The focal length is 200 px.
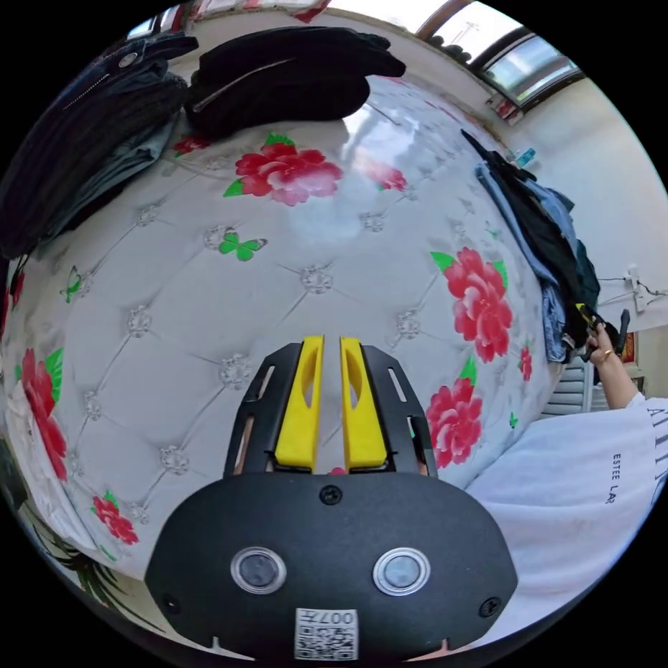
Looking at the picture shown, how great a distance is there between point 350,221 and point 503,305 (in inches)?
12.11

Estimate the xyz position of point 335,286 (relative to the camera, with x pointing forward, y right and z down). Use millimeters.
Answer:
(199, 1, -47)

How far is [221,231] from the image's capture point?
173 mm

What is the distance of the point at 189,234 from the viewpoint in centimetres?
16.3

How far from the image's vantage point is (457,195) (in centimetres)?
30.7

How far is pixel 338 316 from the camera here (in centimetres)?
19.5

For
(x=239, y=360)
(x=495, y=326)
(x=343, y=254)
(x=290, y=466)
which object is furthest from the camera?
(x=495, y=326)

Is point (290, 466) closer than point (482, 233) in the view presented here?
Yes

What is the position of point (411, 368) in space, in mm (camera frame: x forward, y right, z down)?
(210, 85, 37)

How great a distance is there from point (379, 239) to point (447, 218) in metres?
0.166

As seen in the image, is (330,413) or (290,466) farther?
(330,413)

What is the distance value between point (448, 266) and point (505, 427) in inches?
11.59

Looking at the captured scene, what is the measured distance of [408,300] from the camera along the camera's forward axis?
0.222 meters

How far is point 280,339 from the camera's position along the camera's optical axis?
0.176m

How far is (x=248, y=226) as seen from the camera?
18.2 cm

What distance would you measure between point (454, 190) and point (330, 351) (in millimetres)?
417

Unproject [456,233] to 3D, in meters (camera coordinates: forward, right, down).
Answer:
(0.275, 0.201, -0.167)

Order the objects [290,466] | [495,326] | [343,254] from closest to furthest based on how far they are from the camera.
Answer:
[290,466] < [343,254] < [495,326]

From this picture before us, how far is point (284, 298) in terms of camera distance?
182mm

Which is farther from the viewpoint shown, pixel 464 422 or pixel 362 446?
pixel 464 422

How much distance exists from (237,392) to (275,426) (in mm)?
110

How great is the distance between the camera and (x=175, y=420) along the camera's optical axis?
0.137 metres

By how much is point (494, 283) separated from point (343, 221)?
0.944ft
